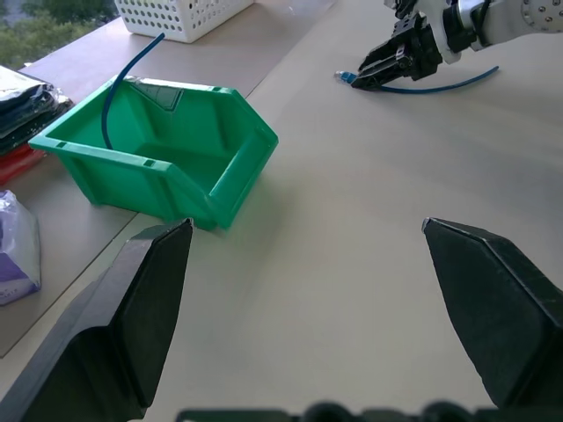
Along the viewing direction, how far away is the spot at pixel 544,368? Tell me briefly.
62 millimeters, roughly.

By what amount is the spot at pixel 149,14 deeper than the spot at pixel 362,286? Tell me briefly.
By about 249 millimeters.

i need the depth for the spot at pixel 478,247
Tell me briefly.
79 millimeters.

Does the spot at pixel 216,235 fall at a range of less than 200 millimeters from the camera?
No

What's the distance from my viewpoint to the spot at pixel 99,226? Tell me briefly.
I'd say 316 millimeters.

